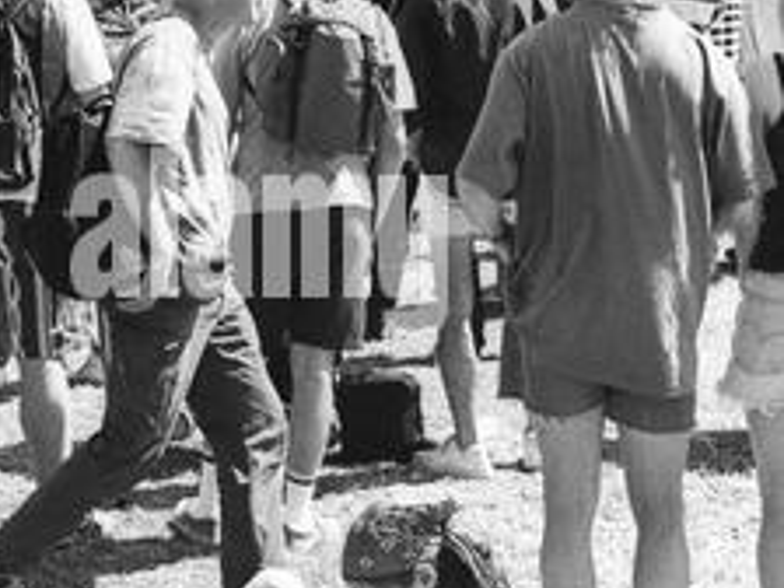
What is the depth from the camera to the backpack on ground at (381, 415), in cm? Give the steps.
Opposite edges: (365, 364), (365, 465)
True size across the view ~ 29.5 cm
Apparent size = 465 - 364 = 101 px
Focal length ~ 2130 px
Distance from the camera = focal length * true size / apparent size = 2130 * 29.5 / 101 = 622.1 cm
